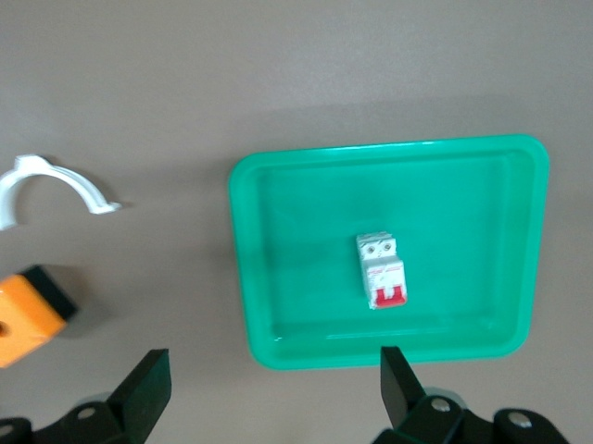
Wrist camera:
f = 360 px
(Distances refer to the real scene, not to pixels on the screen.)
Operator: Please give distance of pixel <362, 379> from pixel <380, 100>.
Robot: 0.352 m
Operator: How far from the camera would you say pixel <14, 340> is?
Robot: 0.387 m
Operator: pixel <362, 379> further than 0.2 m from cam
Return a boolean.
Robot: True
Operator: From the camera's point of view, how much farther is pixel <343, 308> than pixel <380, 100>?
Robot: 0.069 m
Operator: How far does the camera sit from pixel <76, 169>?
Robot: 0.398 m
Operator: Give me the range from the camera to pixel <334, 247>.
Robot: 0.421 m
